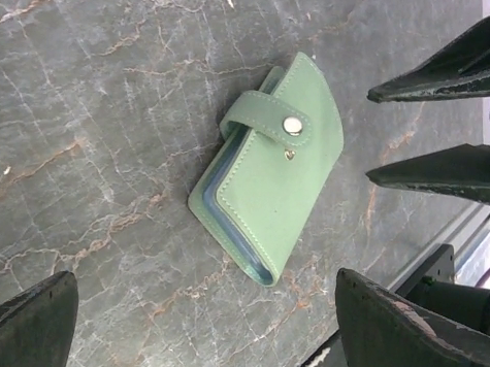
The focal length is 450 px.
Question: To get to the metal snap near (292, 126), what vertical direction in the photo does the card holder near (256, 191) need to move in?
Answer: up

Question: In the photo, does the metal snap need to be moved right or left to come in line with the stationary gripper?
Answer: left

Question: If the card holder near (256, 191) moves right, does it get farther from the gripper? Yes or no?
Answer: yes

